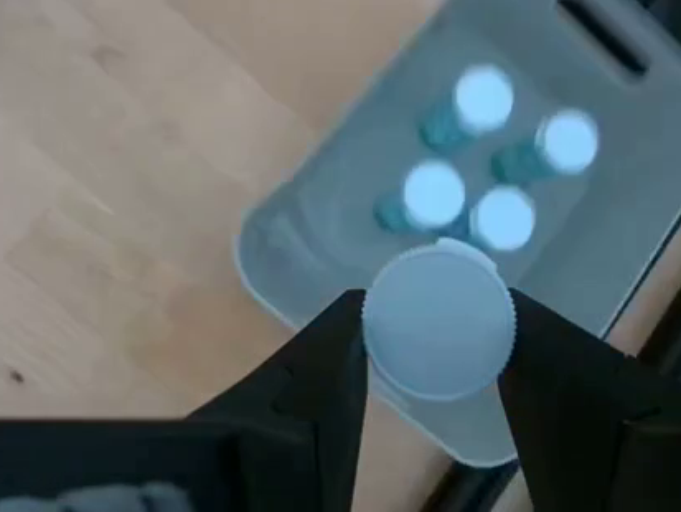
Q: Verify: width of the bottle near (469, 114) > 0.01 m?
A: Yes.
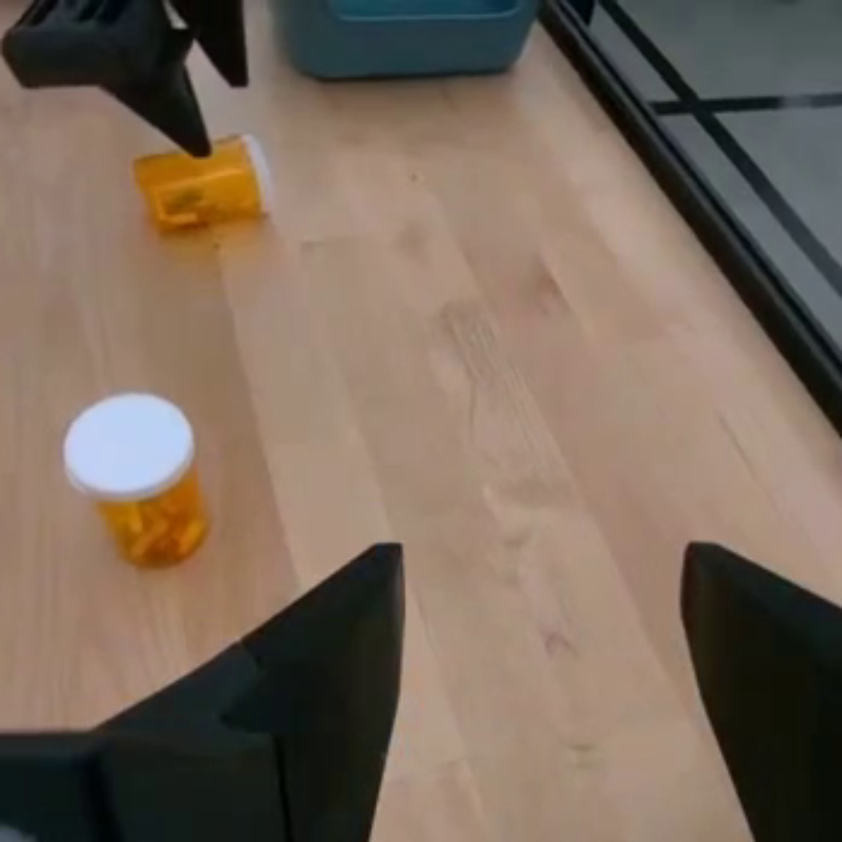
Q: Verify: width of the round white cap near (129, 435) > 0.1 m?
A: No.
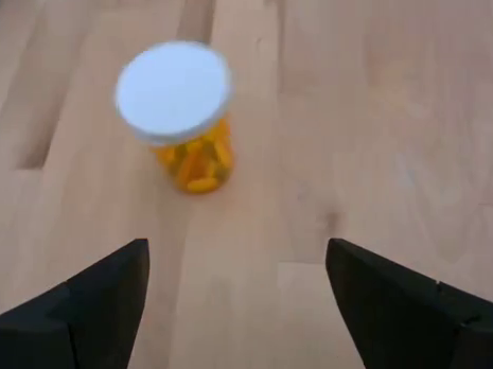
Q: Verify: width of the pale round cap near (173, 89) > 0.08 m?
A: No.
